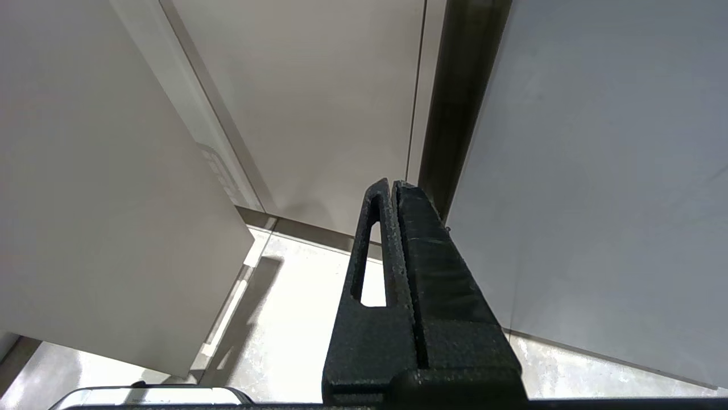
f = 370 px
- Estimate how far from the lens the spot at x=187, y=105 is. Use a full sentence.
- The distance from the camera to the spot at x=187, y=105 is 0.563 m.
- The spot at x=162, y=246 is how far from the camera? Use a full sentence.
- Measured from the camera, the spot at x=162, y=246 is 0.513 m away.
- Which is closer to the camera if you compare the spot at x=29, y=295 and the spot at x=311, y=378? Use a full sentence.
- For the spot at x=29, y=295 versus the spot at x=311, y=378, closer to the camera is the spot at x=29, y=295.
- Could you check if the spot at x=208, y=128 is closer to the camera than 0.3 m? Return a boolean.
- false
